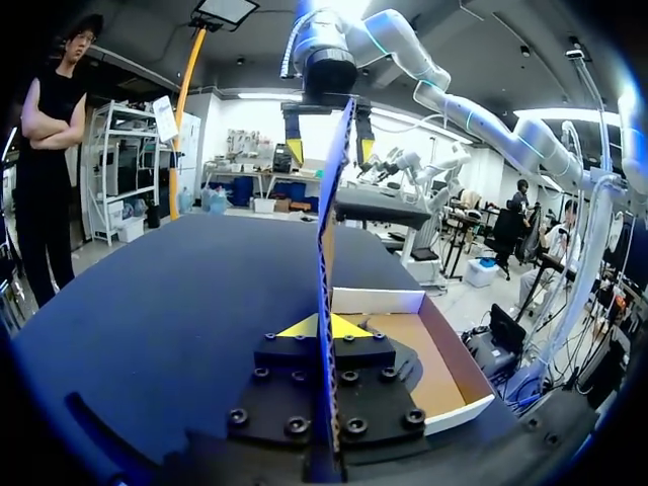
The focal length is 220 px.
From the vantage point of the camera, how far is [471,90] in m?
2.935

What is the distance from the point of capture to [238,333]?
8.51 inches

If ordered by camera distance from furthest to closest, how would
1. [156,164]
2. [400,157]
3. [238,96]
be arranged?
[238,96], [156,164], [400,157]

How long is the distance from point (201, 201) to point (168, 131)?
344.9 cm

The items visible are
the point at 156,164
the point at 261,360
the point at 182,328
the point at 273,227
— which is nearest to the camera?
the point at 261,360

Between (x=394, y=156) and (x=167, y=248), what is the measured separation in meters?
2.151

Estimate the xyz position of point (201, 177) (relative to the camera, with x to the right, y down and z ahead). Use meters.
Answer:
(-2.669, -1.299, 3.938)

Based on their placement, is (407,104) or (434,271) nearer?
(434,271)

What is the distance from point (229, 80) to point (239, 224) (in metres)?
4.919

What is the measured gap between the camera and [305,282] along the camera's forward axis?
0.349m

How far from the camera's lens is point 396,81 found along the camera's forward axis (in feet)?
12.404

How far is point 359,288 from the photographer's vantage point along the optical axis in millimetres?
354

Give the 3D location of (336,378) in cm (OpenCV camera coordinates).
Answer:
(0.4, 4.9, 6.3)

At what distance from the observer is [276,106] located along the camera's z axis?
4193 millimetres

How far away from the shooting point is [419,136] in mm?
4575

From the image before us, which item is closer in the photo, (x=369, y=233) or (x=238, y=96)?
(x=369, y=233)

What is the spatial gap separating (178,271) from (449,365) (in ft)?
1.413

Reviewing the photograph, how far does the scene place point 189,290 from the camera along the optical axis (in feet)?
0.896

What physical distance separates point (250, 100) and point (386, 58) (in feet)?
10.425

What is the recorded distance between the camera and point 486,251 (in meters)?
3.221

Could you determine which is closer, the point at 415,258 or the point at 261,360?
the point at 261,360

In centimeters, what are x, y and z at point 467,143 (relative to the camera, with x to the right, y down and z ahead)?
(408.4, -273.3, 474.6)

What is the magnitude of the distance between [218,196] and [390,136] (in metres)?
3.999
